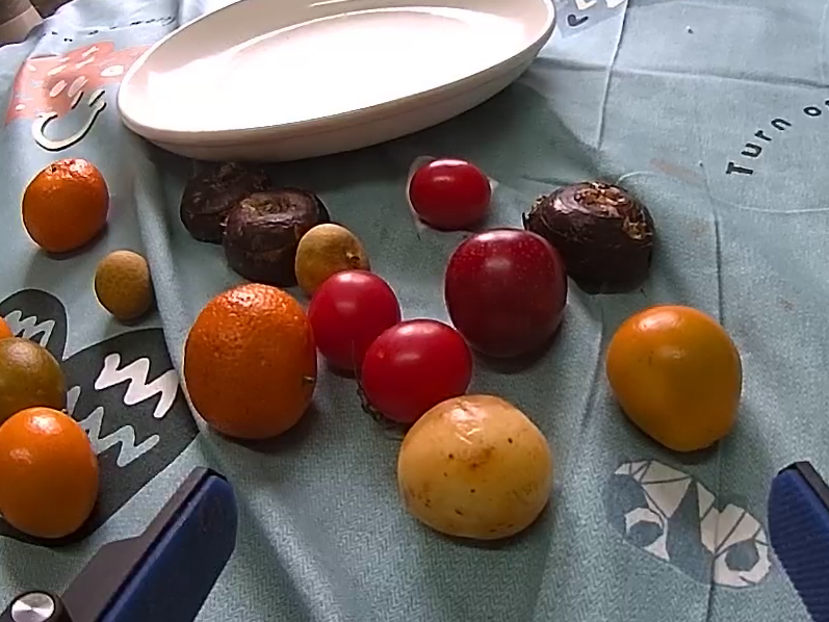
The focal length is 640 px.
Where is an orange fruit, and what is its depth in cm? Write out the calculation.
Position in the image: (673, 378)
Edges: (635, 313), (719, 439)
Size in the image = sqrt((719 - 635)^2 + (439 - 313)^2) = 151 px
Actual size: about 4.2 cm
Depth = focal length * actual size / size in the image = 640 * 4.2 / 151 = 17.8 cm
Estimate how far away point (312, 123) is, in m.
0.25
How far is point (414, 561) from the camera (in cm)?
15.4
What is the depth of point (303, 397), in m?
0.17
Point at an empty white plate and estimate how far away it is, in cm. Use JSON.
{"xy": [338, 58], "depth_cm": 36.8}
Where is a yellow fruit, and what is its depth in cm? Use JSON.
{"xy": [475, 466], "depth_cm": 14.2}
